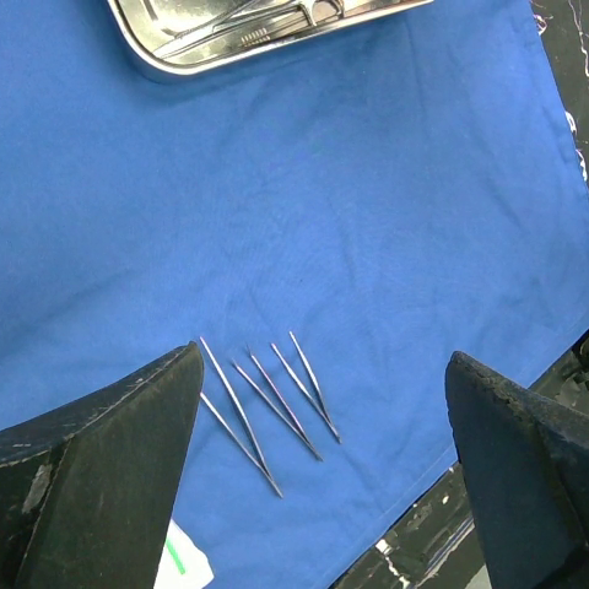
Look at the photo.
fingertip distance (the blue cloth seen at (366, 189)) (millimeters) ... 249
